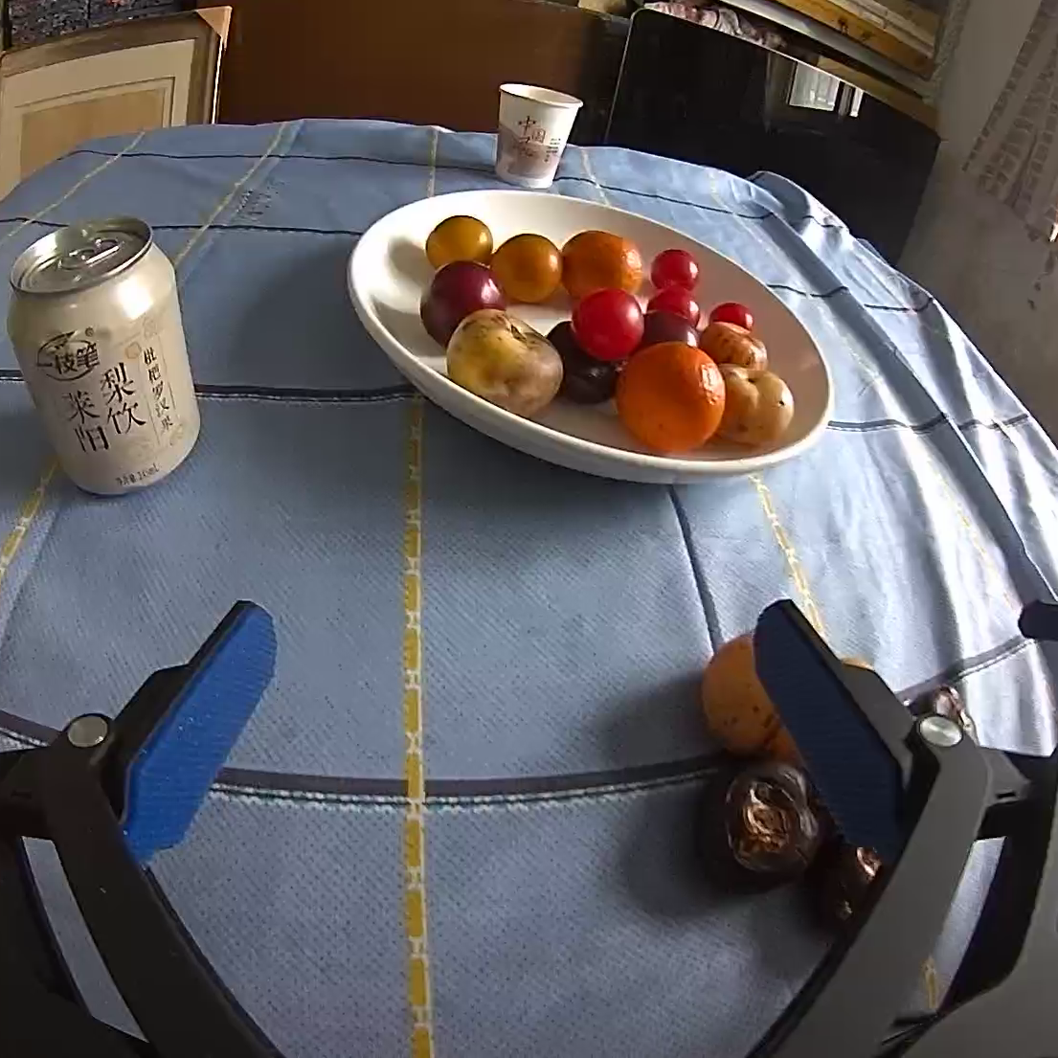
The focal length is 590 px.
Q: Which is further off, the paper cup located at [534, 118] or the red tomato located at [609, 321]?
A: I think the paper cup.
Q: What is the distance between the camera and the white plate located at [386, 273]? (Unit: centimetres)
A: Its depth is about 29.3 centimetres.
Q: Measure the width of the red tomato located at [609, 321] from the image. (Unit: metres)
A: 0.031 metres, roughly.
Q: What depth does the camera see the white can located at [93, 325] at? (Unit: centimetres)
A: Estimated at 14.4 centimetres.
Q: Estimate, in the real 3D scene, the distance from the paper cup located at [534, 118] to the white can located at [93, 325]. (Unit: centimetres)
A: Roughly 40.8 centimetres.
